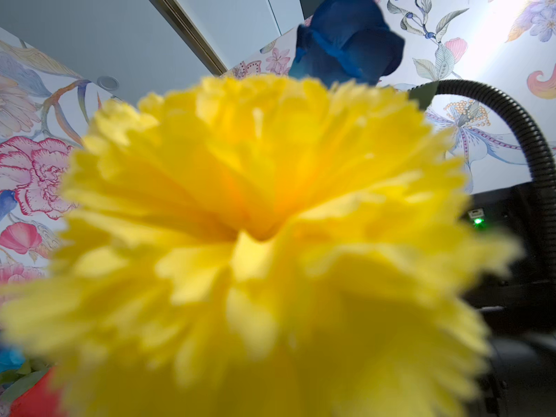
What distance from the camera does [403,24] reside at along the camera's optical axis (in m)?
0.51

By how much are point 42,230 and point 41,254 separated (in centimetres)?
3.7

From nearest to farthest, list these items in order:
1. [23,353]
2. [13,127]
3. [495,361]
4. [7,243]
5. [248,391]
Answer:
[248,391], [495,361], [23,353], [7,243], [13,127]

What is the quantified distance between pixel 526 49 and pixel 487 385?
0.55m

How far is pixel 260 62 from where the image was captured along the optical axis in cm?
60.0

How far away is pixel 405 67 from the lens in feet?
1.61

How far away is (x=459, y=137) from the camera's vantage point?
1.469 ft

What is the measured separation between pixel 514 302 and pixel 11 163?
0.59 metres

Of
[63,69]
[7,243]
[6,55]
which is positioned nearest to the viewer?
[7,243]

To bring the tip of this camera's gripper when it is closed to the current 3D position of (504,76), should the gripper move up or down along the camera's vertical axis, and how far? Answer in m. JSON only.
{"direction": "up", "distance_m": 0.266}

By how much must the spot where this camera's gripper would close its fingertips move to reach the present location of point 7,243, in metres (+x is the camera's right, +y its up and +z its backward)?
(-0.374, 0.002, -0.204)

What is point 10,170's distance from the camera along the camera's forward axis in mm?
329

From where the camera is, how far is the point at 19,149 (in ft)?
1.14

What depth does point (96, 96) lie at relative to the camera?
0.53m

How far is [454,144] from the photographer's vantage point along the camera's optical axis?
449 millimetres

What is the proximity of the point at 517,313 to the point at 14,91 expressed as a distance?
2.242ft

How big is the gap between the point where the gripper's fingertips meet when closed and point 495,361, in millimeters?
141

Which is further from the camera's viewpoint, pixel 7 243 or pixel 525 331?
pixel 7 243

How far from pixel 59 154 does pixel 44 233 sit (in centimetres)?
15.1

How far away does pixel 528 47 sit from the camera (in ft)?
1.42

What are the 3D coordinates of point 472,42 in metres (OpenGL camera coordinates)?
(0.362, 0.293, -0.461)

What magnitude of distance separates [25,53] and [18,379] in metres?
0.53

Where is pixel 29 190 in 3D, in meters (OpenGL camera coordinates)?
(-0.399, 0.026, -0.343)

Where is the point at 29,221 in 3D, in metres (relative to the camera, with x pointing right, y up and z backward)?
(-0.384, -0.019, -0.332)

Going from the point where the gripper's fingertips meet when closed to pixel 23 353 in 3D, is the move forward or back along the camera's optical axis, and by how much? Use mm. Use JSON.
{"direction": "forward", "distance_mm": 128}

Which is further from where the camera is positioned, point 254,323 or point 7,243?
point 7,243

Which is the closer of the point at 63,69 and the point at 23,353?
the point at 23,353
